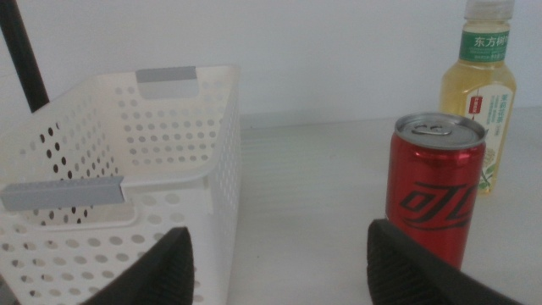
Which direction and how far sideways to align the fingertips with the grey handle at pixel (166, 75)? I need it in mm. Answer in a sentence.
To be in line with the grey handle at pixel (166, 75), the fingertips should slide 124 millimetres left.

